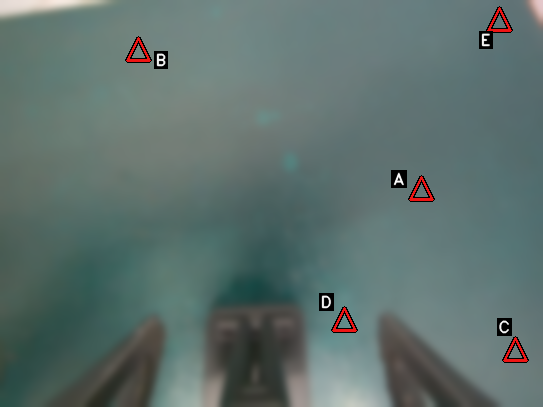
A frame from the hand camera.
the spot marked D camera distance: 18 cm
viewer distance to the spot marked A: 20 cm
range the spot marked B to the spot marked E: 36 cm
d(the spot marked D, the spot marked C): 14 cm
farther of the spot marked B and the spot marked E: the spot marked E
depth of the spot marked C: 18 cm
